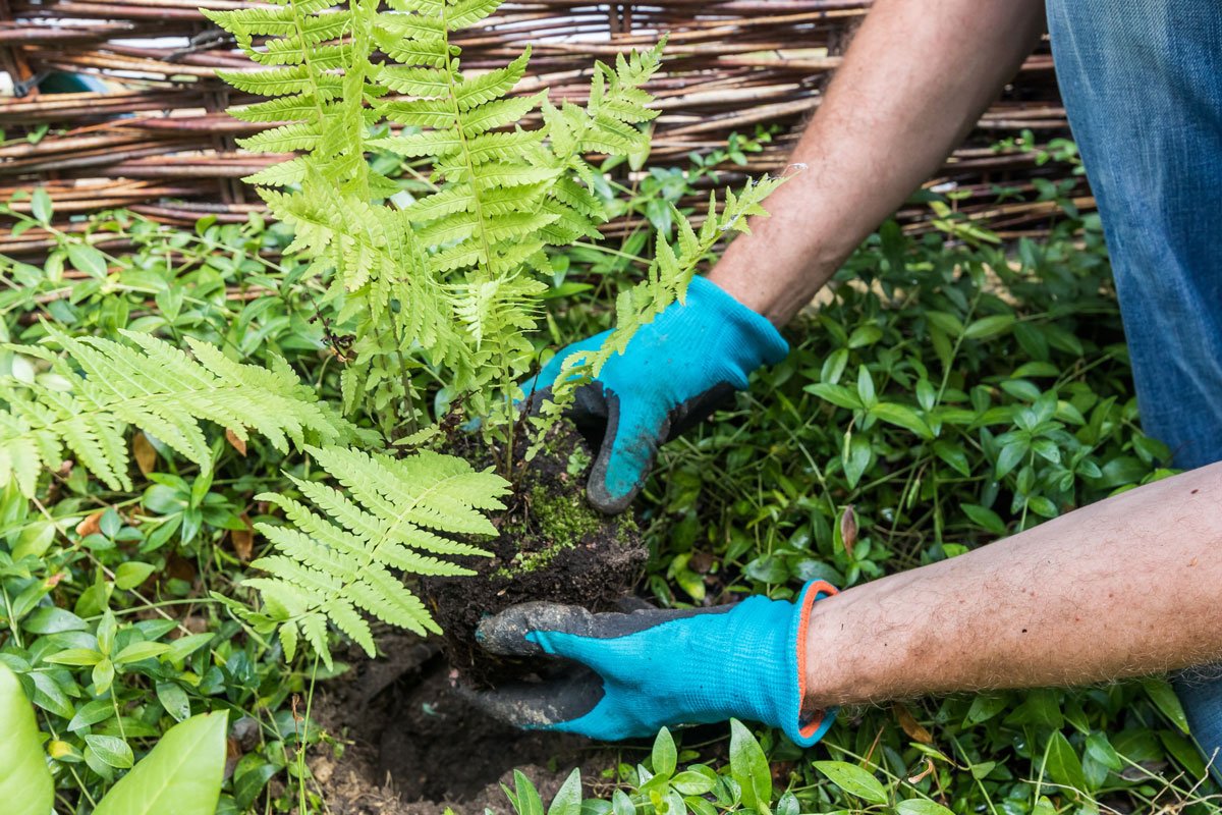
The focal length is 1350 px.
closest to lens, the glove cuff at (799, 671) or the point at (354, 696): the glove cuff at (799, 671)
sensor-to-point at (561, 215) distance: 86 centimeters
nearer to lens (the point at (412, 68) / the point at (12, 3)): the point at (412, 68)
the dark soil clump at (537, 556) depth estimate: 91 centimeters
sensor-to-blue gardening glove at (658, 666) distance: 86 centimeters
